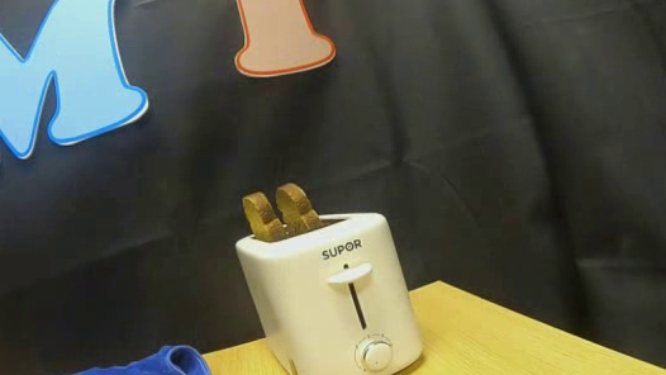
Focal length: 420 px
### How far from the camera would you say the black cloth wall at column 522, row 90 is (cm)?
I'd say 48.5 centimeters.

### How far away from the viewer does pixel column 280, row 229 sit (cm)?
Depth: 39.1 centimeters.

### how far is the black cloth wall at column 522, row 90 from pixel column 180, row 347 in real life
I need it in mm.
Best guess: 546 millimeters.

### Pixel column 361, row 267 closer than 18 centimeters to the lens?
No.

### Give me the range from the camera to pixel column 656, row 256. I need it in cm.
About 33.8 centimeters.

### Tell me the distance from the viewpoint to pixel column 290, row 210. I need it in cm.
41.2 centimeters or so.

